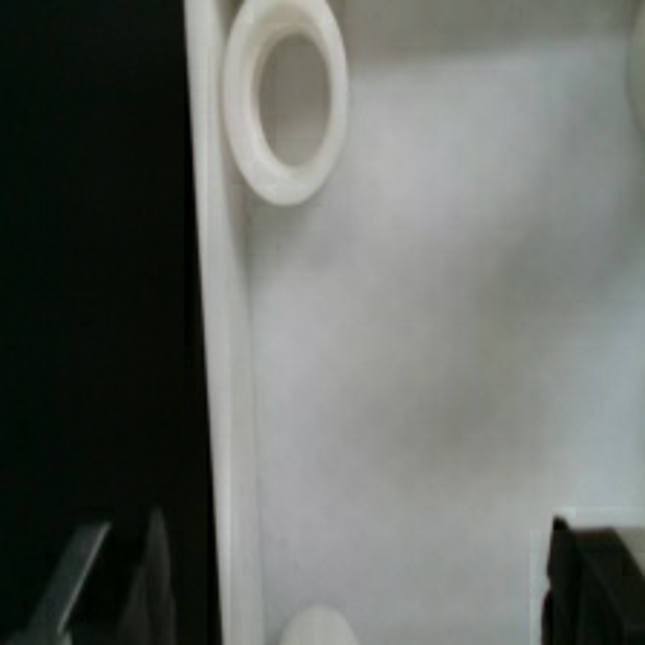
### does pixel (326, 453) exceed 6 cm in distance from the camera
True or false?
true

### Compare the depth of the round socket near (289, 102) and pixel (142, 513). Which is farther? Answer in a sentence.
When the round socket near (289, 102) and pixel (142, 513) are compared by camera distance, the farther is pixel (142, 513).

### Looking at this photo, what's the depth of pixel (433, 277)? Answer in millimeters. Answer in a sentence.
Pixel (433, 277) sits 148 mm from the camera.

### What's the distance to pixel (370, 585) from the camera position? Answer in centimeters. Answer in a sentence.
The distance between the lens and pixel (370, 585) is 16.3 cm.

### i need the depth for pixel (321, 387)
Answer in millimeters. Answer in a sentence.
From where the picture was taken, pixel (321, 387) is about 156 mm away.

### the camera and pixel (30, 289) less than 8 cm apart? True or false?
false

